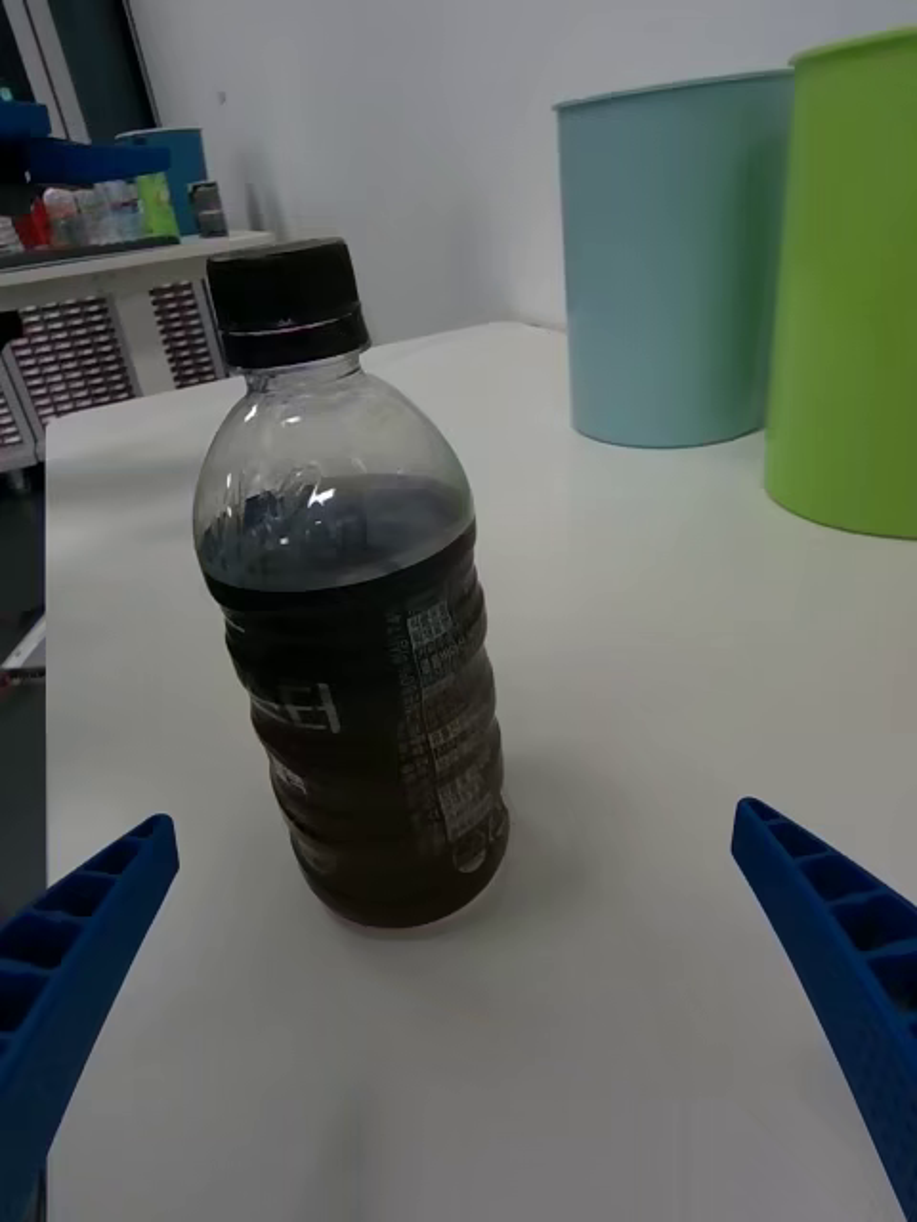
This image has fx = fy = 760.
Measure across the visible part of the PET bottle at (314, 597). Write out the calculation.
Physical size ≈ 6.3 cm
Edges: (223, 627), (474, 545)
Apparent size = sqrt((474 - 223)^2 + (627 - 545)^2) = 264 px
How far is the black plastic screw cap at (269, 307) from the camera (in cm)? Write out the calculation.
Physical size ≈ 3.0 cm
Edges: (217, 318), (356, 290)
Apparent size = sqrt((356 - 217)^2 + (318 - 290)^2) = 142 px
Depth = focal length * physical size / apparent size = 760 * 3.0 / 142 = 16.1 cm
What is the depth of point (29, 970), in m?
0.10
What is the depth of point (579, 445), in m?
0.57
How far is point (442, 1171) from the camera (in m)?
0.17
